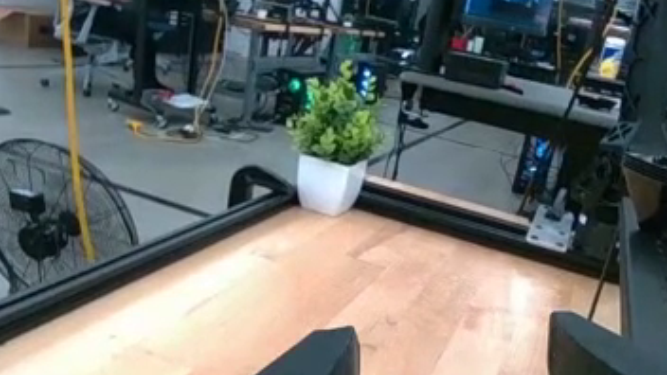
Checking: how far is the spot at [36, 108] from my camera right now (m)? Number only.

4.42

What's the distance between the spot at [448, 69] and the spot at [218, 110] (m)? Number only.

4.20

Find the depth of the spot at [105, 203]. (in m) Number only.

1.78

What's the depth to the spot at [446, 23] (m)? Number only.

1.21

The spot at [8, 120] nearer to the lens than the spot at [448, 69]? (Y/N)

N

